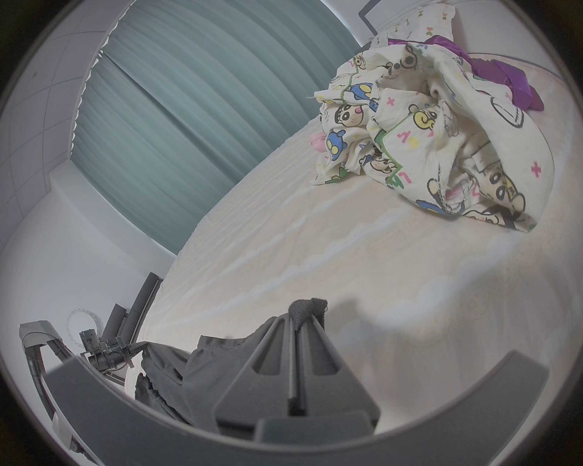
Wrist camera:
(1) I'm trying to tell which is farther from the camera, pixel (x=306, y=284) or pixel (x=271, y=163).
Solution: Pixel (x=271, y=163) is deeper.
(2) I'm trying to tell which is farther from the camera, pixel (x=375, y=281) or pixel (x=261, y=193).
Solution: Pixel (x=261, y=193) is deeper.
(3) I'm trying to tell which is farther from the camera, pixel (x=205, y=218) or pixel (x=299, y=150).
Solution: Pixel (x=205, y=218) is deeper.
